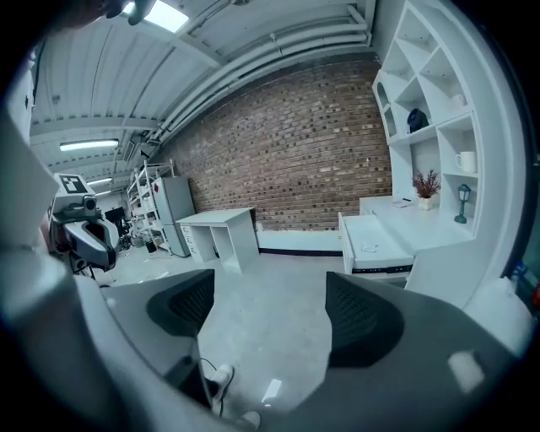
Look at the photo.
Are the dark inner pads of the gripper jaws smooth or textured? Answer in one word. Textured
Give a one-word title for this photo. Workshop
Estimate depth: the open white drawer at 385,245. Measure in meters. 0.54
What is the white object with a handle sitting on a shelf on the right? It is a white mug.
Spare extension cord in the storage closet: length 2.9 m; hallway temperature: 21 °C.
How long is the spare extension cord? 2.9 m
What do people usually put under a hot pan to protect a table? A trivet or heat-proof mat
